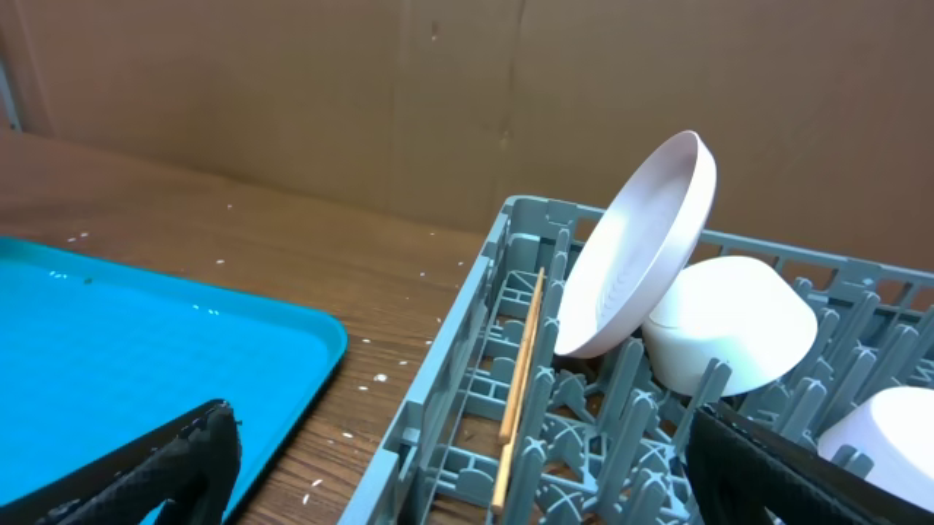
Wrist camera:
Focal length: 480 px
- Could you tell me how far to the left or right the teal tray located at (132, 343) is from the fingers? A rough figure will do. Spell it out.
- Twenty-seven centimetres to the left
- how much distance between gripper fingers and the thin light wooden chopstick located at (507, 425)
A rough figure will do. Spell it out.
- Twenty-one centimetres
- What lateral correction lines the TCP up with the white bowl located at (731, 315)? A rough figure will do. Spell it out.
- Eighteen centimetres to the right
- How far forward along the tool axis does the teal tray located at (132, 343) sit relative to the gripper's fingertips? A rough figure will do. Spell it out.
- Twenty-four centimetres
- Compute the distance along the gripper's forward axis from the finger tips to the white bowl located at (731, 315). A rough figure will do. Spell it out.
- Twenty centimetres
